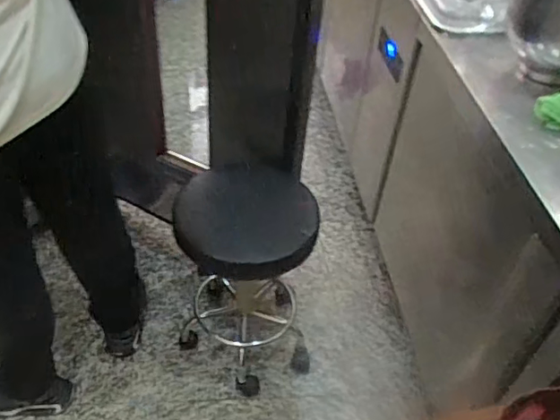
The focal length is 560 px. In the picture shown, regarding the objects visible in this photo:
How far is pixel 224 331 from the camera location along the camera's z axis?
1.49 metres

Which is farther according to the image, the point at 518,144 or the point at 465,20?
the point at 465,20

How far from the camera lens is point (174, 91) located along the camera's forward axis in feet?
8.43

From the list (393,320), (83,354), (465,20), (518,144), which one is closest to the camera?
(518,144)

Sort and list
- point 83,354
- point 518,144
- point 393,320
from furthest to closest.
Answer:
point 393,320 > point 83,354 > point 518,144

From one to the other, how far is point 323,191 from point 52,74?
130.0 centimetres

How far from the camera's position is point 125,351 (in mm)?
1471

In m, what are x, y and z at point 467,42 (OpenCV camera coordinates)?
(0.356, -0.323, 1.194)

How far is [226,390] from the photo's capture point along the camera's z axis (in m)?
1.41

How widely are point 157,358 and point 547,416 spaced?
3.775ft

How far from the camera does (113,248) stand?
5.732 feet

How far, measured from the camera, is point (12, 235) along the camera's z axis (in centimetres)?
150.4

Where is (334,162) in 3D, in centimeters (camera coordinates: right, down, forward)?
(18.6, -16.7, 213.7)

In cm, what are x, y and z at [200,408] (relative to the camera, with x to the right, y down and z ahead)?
(-20.8, 51.0, 136.8)

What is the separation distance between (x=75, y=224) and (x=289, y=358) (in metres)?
0.76

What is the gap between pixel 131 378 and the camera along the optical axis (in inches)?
55.77

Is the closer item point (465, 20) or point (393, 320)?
point (465, 20)

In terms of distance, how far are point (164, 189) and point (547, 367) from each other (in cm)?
117.5

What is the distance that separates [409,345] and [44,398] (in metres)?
0.99

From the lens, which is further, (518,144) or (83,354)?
(83,354)

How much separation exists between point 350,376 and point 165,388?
490 millimetres

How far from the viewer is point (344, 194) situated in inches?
79.99

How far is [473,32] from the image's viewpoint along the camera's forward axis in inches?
47.40
